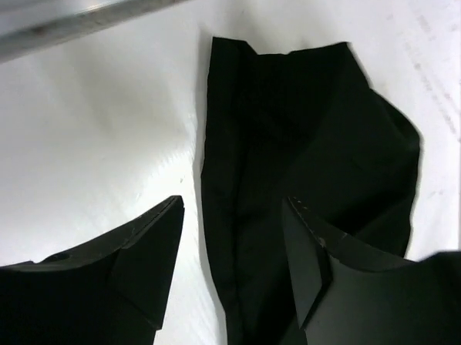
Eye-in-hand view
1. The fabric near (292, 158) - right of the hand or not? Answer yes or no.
yes
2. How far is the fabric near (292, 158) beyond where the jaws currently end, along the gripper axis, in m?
approx. 0.071 metres
